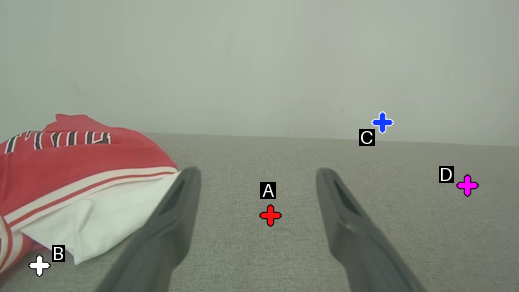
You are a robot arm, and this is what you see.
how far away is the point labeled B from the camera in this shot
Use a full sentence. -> Looking through the camera, the point labeled B is about 225 millimeters away.
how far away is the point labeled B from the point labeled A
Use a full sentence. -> Going straight from the point labeled A to the point labeled B covers 215 millimeters.
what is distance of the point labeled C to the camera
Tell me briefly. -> The depth of the point labeled C is 706 millimeters.
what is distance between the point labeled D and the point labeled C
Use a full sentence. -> The point labeled D and the point labeled C are 341 millimeters apart.
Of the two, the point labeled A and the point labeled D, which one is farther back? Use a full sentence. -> Between the point labeled A and the point labeled D, the one lying at greater depth is the point labeled D.
